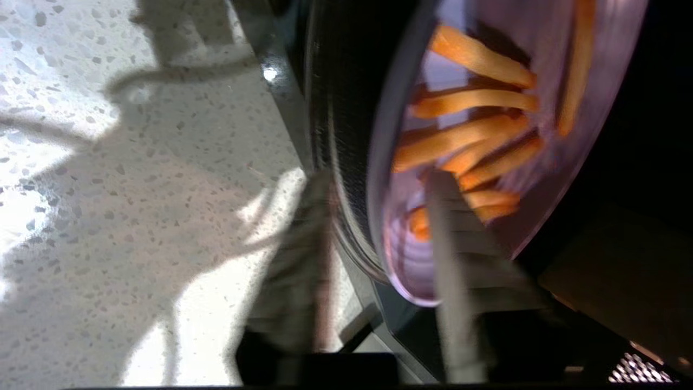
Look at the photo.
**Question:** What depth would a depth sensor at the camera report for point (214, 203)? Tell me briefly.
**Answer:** That's 0.185 m.

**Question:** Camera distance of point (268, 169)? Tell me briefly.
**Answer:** I'd say 0.196 m.

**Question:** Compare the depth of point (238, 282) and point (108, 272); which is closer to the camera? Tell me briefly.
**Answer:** Point (108, 272) is nearer the lens.

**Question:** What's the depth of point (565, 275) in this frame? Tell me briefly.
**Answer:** Roughly 0.260 m.

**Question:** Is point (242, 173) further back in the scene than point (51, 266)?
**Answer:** yes

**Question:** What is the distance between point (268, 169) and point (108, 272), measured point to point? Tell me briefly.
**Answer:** Just about 0.092 m.

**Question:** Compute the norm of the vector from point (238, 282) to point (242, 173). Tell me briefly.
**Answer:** I'd say 0.076 m.

